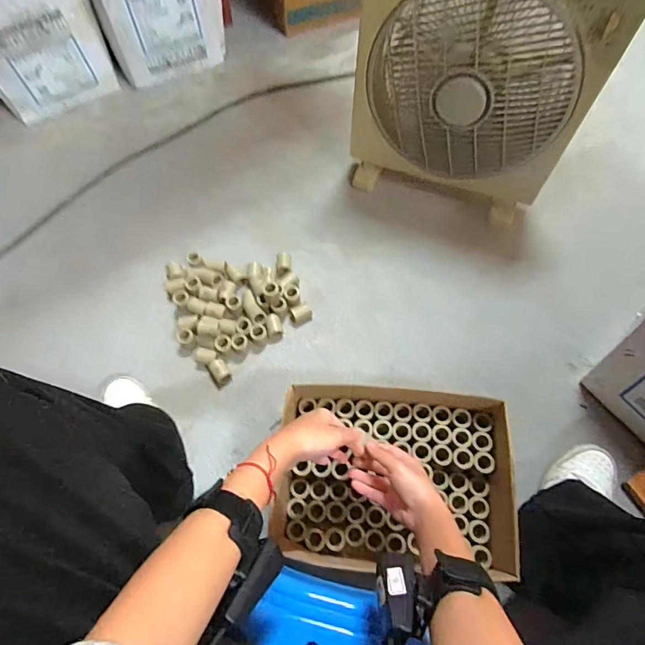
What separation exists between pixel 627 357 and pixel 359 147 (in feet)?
1.92

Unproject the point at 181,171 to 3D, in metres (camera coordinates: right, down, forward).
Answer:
(-0.310, -0.333, 0.947)

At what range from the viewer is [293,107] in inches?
40.56

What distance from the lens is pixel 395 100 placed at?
28.37 inches

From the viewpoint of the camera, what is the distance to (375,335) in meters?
0.78

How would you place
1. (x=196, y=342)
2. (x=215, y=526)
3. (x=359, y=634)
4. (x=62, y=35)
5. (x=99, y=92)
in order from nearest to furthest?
(x=215, y=526), (x=359, y=634), (x=196, y=342), (x=62, y=35), (x=99, y=92)

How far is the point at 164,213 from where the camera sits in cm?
89.7

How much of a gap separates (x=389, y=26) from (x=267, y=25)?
645mm

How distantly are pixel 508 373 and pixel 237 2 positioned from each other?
1.18 metres

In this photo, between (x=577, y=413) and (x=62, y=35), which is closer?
(x=577, y=413)

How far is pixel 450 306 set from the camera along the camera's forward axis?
78.7cm

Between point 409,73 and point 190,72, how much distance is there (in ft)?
2.08

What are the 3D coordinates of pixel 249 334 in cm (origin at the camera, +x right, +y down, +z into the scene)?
(-12.7, 2.2, 75.2)

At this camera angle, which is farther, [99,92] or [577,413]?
[99,92]

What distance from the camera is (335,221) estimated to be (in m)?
0.87

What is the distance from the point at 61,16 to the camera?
34.69 inches

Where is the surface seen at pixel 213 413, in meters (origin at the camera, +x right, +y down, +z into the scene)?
(-0.182, 0.153, 0.718)

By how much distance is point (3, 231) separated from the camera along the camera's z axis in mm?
883

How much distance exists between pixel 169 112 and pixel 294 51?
350 millimetres

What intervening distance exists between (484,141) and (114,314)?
0.73 meters

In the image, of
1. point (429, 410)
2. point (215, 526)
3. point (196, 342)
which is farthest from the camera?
point (196, 342)

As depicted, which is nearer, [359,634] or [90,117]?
[359,634]

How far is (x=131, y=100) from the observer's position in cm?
104.3
